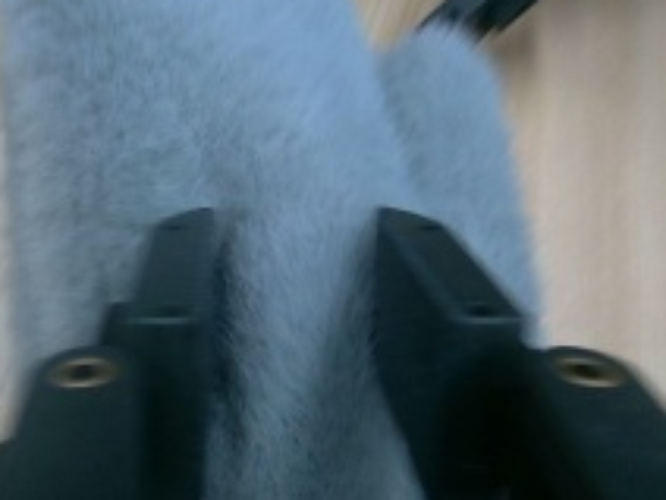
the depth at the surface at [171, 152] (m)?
Depth: 0.14m.

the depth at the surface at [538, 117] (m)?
Depth: 0.23m.

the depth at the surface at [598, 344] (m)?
Depth: 0.19m.

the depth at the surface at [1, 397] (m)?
Depth: 0.14m.

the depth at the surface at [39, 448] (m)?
Depth: 0.06m.

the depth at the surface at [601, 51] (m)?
Depth: 0.25m.

